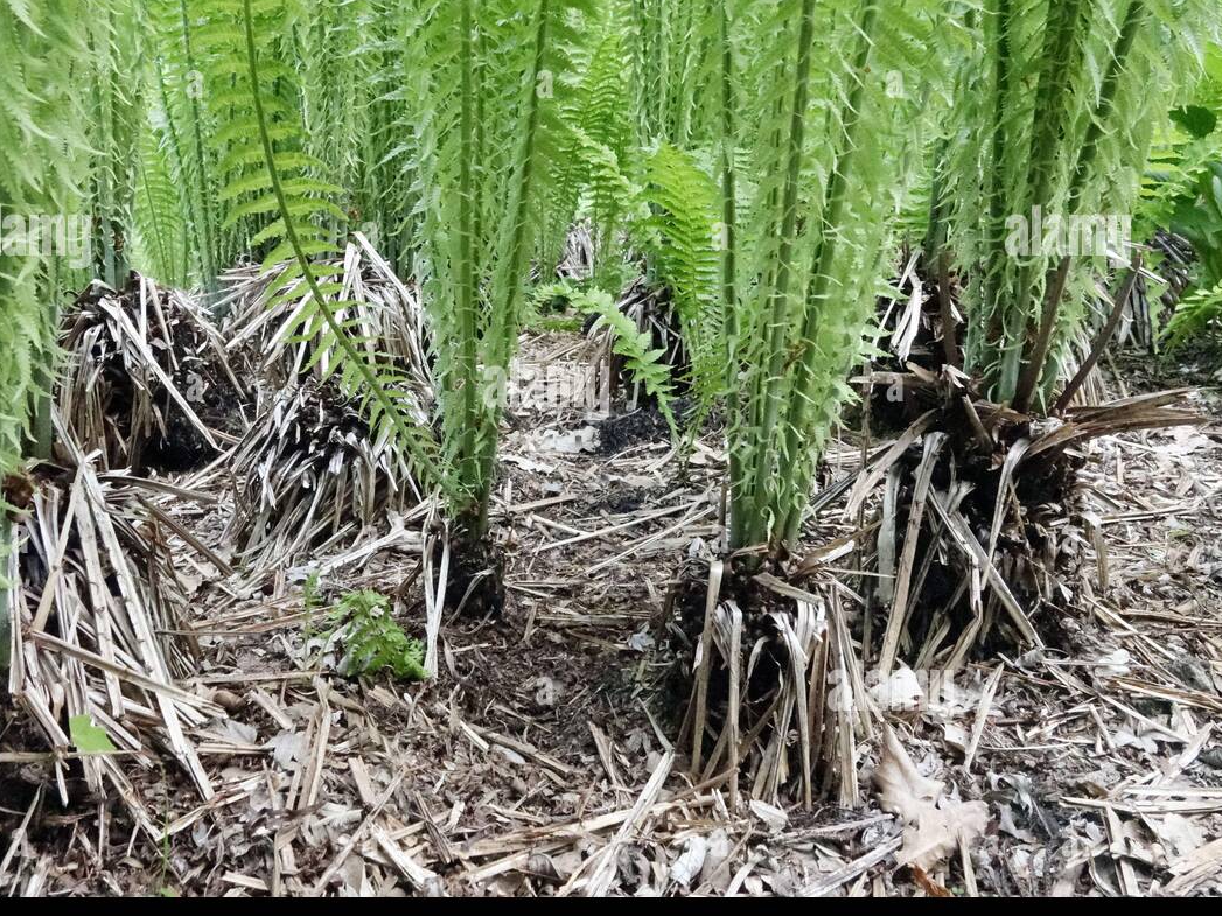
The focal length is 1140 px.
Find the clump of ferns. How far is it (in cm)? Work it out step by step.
Pixel: (298, 323)
Opposite edges: (223, 314), (424, 323)
Size in the image = √((424 - 223)² + (323 - 314)²) = 201 px
Physical size ≈ 25.0 cm
Depth = focal length · physical size / size in the image = 1140 · 25.0 / 201 = 141.8 cm
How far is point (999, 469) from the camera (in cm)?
106.7
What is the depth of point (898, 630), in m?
1.075
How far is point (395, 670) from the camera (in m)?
1.035
